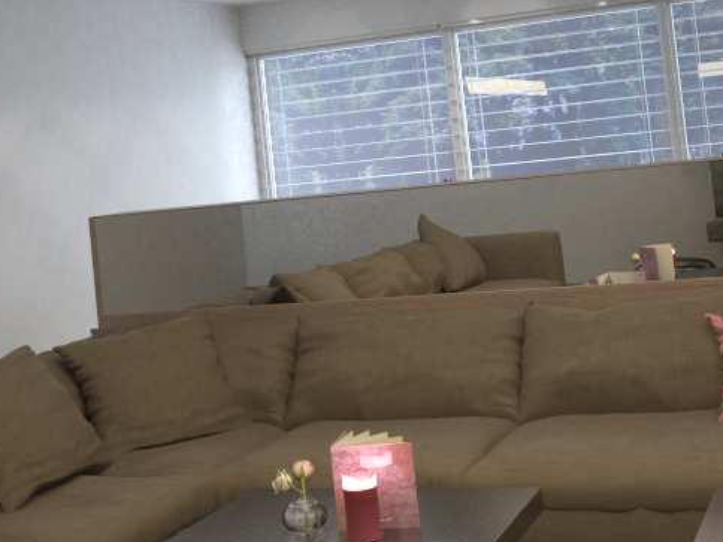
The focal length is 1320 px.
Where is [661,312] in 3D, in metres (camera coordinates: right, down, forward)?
(0.77, 0.10, 3.43)

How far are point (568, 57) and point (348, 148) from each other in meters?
2.02

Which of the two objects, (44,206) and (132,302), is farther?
(44,206)

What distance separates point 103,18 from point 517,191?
19.7ft

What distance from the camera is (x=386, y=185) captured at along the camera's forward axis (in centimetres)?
1103

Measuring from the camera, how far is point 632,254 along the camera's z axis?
3.73m

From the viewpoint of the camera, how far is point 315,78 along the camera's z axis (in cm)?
1115

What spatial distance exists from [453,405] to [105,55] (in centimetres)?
624

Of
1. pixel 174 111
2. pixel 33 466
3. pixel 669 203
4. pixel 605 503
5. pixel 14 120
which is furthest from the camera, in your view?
pixel 174 111

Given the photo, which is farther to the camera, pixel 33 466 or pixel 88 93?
pixel 88 93

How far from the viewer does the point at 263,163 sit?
11.3 metres

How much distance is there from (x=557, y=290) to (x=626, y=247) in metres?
0.23

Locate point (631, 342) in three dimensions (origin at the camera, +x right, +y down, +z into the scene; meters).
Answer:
(0.68, 0.18, 3.41)

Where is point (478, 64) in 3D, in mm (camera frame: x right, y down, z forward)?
(954, -1670, 10616)

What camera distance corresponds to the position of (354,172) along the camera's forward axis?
36.5ft

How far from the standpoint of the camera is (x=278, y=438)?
3.63 m

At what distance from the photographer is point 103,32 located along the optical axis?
9.17 metres

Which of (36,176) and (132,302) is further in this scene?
(36,176)

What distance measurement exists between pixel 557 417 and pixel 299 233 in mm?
1048

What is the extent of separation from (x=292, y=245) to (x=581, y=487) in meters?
1.43

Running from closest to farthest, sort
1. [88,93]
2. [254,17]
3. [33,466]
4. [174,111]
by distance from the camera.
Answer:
[33,466] < [88,93] < [174,111] < [254,17]

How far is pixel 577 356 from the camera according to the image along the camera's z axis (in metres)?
3.46

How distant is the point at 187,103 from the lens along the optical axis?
1024 cm
